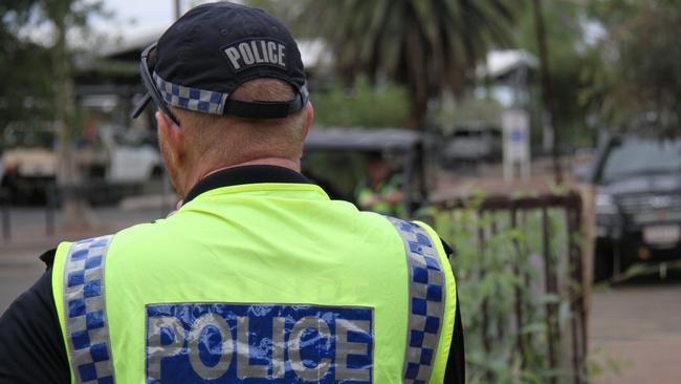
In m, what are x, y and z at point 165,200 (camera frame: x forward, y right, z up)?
(20.66, -3.27, -0.17)

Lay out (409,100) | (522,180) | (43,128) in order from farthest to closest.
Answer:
(522,180) > (409,100) > (43,128)

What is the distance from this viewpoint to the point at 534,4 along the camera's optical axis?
15469 millimetres

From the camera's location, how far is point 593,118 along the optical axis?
1745 cm

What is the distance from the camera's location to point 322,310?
5.80 feet

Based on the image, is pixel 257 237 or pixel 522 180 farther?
pixel 522 180

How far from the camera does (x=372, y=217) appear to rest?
6.20 ft

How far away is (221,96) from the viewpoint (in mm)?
1810

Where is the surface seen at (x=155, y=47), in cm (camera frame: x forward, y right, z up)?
(194, -32, 25)

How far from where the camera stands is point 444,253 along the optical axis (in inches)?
75.3

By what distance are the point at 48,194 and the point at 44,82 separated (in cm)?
346

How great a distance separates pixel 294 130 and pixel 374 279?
298 mm

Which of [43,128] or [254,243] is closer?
[254,243]

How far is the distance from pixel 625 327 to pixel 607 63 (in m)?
4.32

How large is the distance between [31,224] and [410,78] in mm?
9259

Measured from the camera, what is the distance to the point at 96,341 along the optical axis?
170 centimetres

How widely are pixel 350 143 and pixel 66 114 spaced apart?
7.43m

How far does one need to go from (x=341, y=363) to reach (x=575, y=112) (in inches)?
1959

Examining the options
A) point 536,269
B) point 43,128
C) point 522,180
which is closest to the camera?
point 536,269

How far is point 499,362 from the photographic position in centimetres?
486

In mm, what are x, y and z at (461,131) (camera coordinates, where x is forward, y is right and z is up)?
(47156, 5151, 2564)

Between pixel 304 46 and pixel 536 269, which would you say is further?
pixel 304 46

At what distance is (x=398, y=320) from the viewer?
1.80 m
